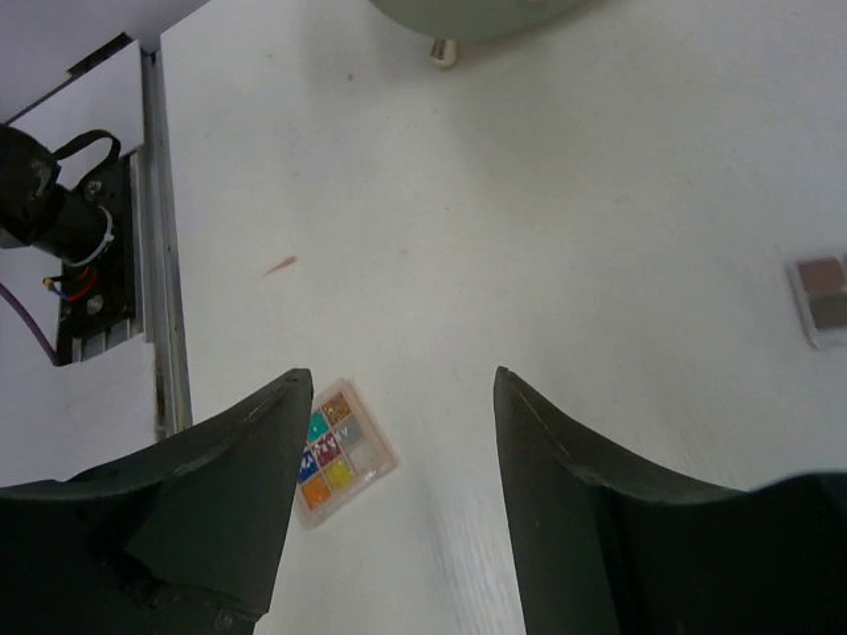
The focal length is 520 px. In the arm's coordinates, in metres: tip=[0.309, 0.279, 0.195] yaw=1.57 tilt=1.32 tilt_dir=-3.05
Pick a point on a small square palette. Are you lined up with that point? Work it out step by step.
Small square palette: pixel (818, 278)
Spot straight below the gripper: (515, 470)
Offset right in the picture ~ 0.170 m
Offset up in the picture ~ 0.090 m
Picture right, in the arm's axes = (cos(yaw), sin(yaw)) = (cos(1.57), sin(1.57)) = (0.001, 1.000)
Picture up, in the arm's axes = (-sin(yaw), cos(yaw)) = (-1.000, 0.001)
Move = offset right * picture right + offset up * picture up = 0.170 * (0.001, 1.000) + 0.090 * (-1.000, 0.001) = (-0.090, 0.170) m
Target = tip + move = (0.309, 0.279) + (-0.090, 0.170) = (0.219, 0.449) m
Distance to move = sqrt((-0.090)**2 + 0.170**2) = 0.192 m
Lined up (within 0.02 m)? 0.192 >= 0.02, so no
